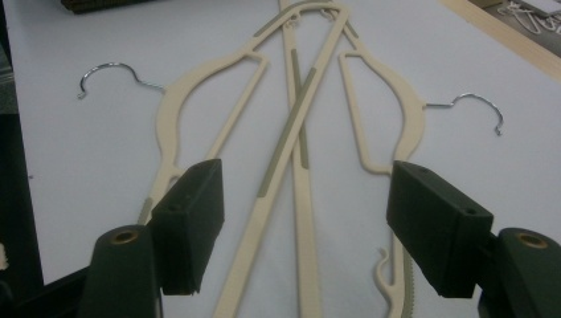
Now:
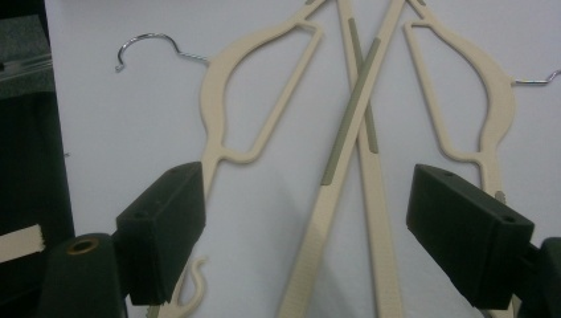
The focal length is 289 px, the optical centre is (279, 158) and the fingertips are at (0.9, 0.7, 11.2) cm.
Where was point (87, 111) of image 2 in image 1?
[51, 136]
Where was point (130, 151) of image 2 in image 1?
[91, 173]
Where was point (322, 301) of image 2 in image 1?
[254, 294]
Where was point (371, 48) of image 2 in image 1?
[308, 76]
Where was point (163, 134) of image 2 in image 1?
[121, 156]
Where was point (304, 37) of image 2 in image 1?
[252, 66]
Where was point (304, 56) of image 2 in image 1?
[251, 83]
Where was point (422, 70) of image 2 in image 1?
[351, 95]
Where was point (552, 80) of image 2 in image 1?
[455, 103]
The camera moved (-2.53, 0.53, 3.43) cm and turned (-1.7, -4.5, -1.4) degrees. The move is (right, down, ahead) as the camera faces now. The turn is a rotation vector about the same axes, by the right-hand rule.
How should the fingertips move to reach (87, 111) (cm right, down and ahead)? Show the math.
In image 1: (51, 136)
Lens distortion: small
With the camera's turn undone = (51, 136) rotated by (1.7, 4.5, 1.4) degrees = (86, 124)
Shift in y = 124 − 111 = 13 px
Pixels from centre = 124 − 158 = -34 px
Depth = (focal length × move down − pixels from centre × move ahead) ÷ shift = (289 × 0.53 − (-34) × 3.43) ÷ 13 = (153.17 − (-116.62)) ÷ 13 = 269.79 ÷ 13 = 20.8 cm
Right of the camera ≈ -14.0 cm
Down from the camera ≈ -3.4 cm
Offset = (right, down, depth) − fingertips = (-14.0, -3.4, 20.8) − (0.9, 0.7, 11.2) = (-14.9, -4.1, 9.6) cm
Between the fingers? no
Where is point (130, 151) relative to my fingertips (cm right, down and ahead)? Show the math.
In image 1: (91, 173)
Lens distortion: small
With the camera's turn undone = (91, 173) rotated by (1.7, 4.5, 1.4) degrees = (122, 160)
Shift in y = 160 − 151 = 9 px, too small to triangulate
Depth by eye ≈ 19.0 cm
Right of the camera = (x − centre x) × depth ÷ focal length = (130 − 279) × 19.0 ÷ 289 = -9.8 cm
Down from the camera = (y − centre y) × depth ÷ focal length = (151 − 158) × 19.0 ÷ 289 = -0.5 cm
Offset = (right, down, depth) − fingertips = (-9.8, -0.5, 19.0) − (0.9, 0.7, 11.2) = (-10.7, -1.2, 7.8) cm
Between the fingers? no
